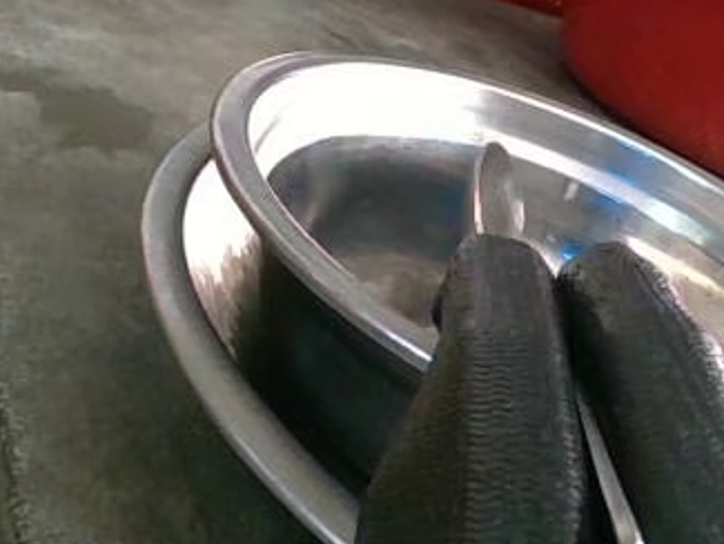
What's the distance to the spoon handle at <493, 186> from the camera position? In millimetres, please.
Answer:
180 mm.
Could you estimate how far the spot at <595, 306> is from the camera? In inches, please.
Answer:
3.3 in.
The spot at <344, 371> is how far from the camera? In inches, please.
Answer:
5.3 in.
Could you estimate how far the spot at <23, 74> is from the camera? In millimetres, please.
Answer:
247 mm.
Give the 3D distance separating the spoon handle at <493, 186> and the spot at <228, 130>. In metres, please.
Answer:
0.056 m.
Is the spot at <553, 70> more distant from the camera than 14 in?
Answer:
Yes.
